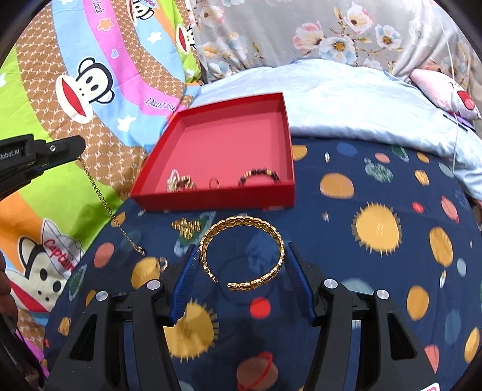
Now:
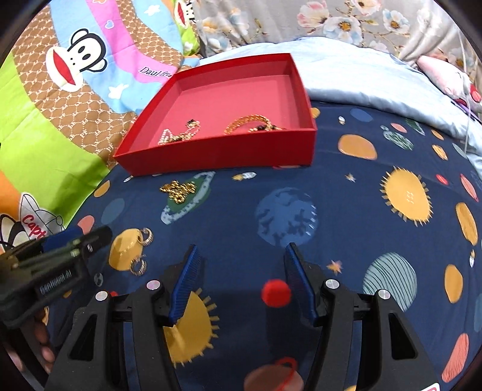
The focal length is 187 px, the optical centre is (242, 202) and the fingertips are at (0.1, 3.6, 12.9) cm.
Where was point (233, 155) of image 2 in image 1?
[230, 201]
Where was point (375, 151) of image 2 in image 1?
[353, 188]
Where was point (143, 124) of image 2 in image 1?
[153, 164]
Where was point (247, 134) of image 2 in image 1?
[241, 188]
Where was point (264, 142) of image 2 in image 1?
[254, 192]
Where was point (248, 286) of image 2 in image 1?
[240, 302]
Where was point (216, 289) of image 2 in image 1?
[217, 303]
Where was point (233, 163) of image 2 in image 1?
[230, 206]
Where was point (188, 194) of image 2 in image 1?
[194, 232]
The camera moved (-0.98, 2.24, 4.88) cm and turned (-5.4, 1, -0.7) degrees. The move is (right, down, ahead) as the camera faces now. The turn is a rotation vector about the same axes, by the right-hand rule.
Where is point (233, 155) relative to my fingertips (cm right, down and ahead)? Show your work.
Same point in image 1: (230, 201)
Lens distortion: small
Corrected for the turn = (230, 201) rotated by (5.4, -1, 0.7) degrees = (227, 183)
Disparity in y = 183 − 155 = 28 px
Pixels from centre = 183 − 202 = -19 px
Depth = (focal length × move down − pixels from centre × move ahead) ÷ disparity = (187 × 2.24 − (-19) × 4.88) ÷ 28 = (418.88 − (-92.72)) ÷ 28 = 511.6 ÷ 28 = 18.3 cm
Right of the camera = (x − centre x) × depth ÷ focal length = (233 − 242) × 18.3 ÷ 187 = -0.9 cm
Down from the camera = (y − centre y) × depth ÷ focal length = (155 − 202) × 18.3 ÷ 187 = -4.6 cm
From the fingertips = (right, down, depth) − fingertips = (-0.9, -4.6, 18.3) − (0.1, 3.6, 12.9) = (-1.0, -8.2, 5.4) cm
Between the fingers? no
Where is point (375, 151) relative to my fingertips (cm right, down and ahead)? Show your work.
Same point in image 1: (353, 188)
Lens distortion: too large to triangulate
Estimated depth ≈ 17.7 cm
Right of the camera ≈ 16.1 cm
Down from the camera ≈ -6.2 cm
From the fingertips = (right, down, depth) − fingertips = (16.1, -6.2, 17.7) − (0.1, 3.6, 12.9) = (16.0, -9.8, 4.8) cm
Between the fingers? no
